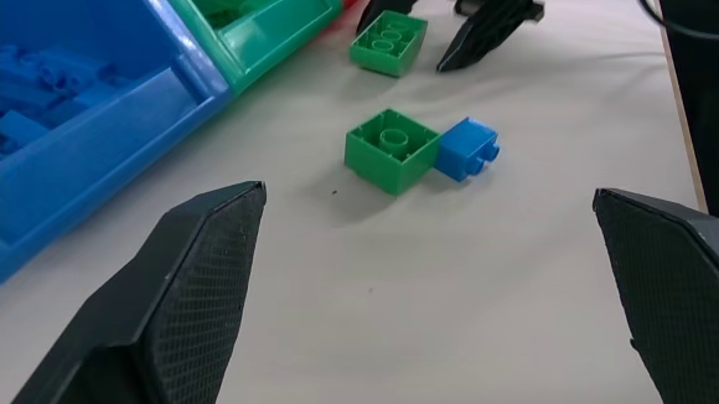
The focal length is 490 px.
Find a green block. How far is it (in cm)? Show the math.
Position in the image: (389, 150)
Opposite edges: (353, 130), (427, 170)
Size in pixels = sqrt((427 - 353)^2 + (170 - 130)^2) = 84 px
Physical size ≈ 4.0 cm
Depth = focal length * physical size / size in pixels = 490 * 4.0 / 84 = 23.3 cm
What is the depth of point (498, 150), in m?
0.25
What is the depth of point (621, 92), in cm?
32.8
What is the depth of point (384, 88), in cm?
29.5
